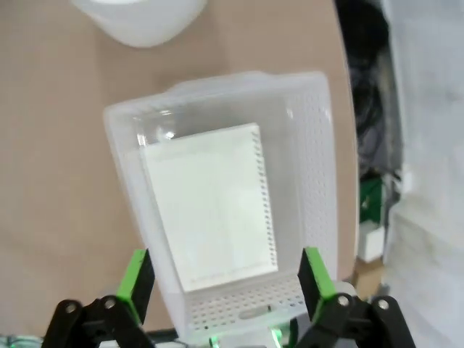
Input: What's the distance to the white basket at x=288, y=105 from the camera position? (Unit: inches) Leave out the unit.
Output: 12.3
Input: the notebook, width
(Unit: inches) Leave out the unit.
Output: 5.5
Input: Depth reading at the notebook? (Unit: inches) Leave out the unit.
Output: 12.5
